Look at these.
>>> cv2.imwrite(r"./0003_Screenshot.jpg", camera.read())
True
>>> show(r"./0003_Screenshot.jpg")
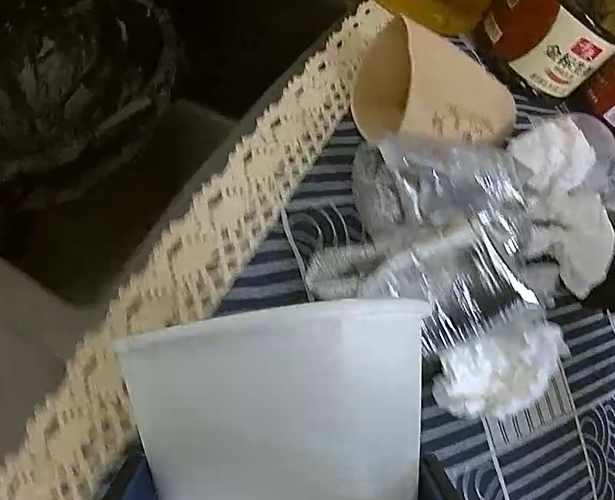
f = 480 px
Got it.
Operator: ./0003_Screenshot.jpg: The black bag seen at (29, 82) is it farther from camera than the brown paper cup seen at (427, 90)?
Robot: Yes
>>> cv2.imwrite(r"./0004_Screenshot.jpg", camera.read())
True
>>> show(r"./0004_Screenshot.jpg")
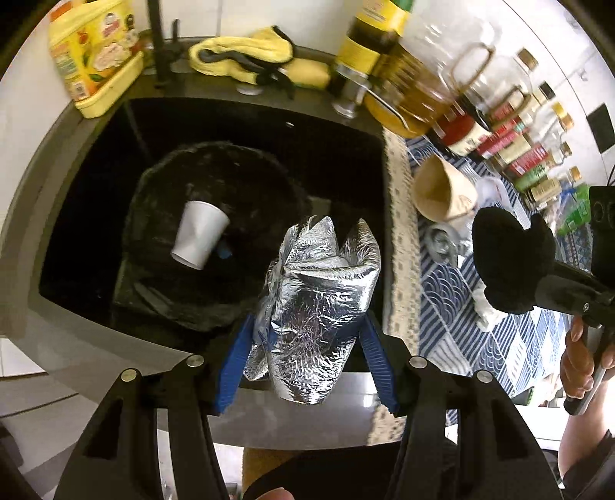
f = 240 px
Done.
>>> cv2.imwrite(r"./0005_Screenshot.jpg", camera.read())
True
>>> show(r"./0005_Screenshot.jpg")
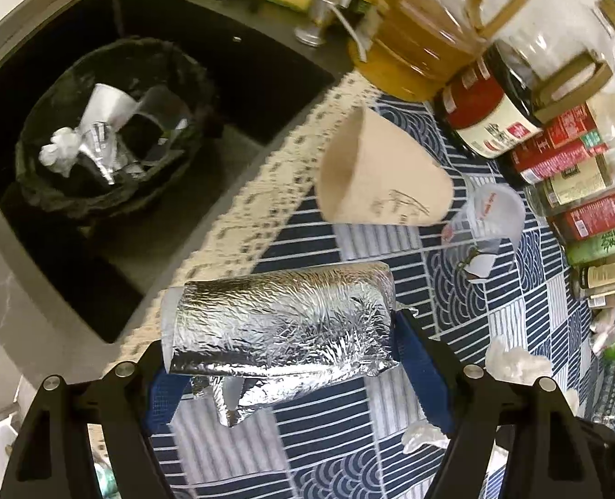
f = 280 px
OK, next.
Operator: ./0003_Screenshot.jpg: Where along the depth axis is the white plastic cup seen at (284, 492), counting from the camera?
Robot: Approximately 7.5 cm
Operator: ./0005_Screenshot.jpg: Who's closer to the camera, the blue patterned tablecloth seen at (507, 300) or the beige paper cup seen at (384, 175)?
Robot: The beige paper cup
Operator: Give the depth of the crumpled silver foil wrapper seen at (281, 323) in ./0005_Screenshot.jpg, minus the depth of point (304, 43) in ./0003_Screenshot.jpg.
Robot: -29.2 cm
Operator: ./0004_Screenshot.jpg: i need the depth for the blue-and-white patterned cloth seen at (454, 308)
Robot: Approximately 25.3 cm
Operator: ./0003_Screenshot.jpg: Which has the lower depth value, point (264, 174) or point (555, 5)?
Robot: Point (264, 174)
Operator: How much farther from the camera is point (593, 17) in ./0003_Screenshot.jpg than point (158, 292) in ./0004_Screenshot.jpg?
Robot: 6.2 cm
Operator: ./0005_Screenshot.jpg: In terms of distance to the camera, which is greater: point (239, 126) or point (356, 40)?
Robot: Point (239, 126)
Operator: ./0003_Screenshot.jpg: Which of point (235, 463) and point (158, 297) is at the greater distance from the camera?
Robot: Point (158, 297)
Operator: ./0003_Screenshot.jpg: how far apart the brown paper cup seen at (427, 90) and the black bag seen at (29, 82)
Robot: Approximately 39.7 cm
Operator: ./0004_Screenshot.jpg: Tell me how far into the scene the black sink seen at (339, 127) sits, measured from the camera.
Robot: Approximately 29.1 cm
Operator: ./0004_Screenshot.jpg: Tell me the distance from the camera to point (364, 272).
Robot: Approximately 10.1 cm
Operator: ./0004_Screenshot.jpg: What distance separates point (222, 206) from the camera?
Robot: Approximately 37.1 cm
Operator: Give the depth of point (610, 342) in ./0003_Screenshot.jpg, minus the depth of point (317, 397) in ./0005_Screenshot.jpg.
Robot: 10.2 cm
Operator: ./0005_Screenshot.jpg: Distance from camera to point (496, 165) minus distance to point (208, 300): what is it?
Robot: Approximately 20.0 cm
